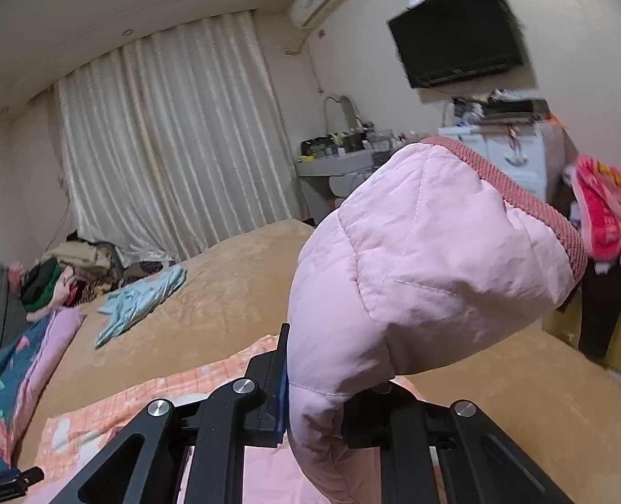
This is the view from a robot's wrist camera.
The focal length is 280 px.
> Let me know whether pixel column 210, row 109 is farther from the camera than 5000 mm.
no
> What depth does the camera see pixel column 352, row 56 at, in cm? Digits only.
183.7
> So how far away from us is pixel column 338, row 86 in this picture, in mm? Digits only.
2233
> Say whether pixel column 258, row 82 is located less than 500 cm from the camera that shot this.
yes
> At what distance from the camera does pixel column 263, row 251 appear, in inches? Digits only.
49.5
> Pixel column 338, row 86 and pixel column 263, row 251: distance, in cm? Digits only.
187.5
